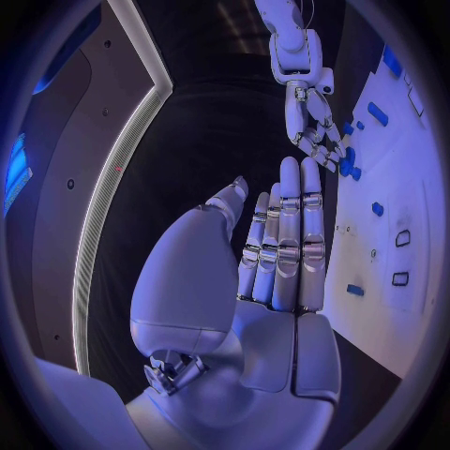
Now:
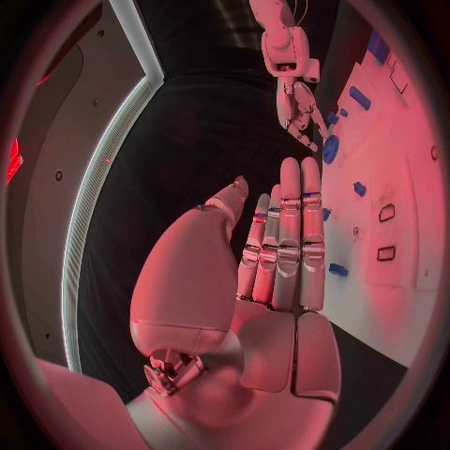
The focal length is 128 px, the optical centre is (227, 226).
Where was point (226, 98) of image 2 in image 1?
[236, 106]
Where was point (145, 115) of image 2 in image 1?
[155, 124]
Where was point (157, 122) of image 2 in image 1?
[168, 131]
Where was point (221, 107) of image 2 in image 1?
[231, 115]
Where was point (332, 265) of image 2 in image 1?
[350, 286]
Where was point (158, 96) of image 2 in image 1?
[168, 104]
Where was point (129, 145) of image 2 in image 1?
[140, 154]
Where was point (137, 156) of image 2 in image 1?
[148, 165]
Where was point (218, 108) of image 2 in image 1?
[229, 116]
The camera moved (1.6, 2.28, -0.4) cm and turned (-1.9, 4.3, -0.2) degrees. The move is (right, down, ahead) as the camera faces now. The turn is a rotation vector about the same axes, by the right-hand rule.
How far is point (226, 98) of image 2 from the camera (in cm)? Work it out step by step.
Same point in image 1: (236, 106)
Lens distortion: small
Without the rotation = (236, 106) rotated by (1.9, -4.3, 0.2) degrees = (227, 98)
Disparity in x = 227 - 226 = 1 px, too small to triangulate
Depth ~ 75.9 cm
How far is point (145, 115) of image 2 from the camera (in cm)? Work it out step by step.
Same point in image 1: (155, 124)
Lens distortion: too large to triangulate
Depth ~ 79.7 cm
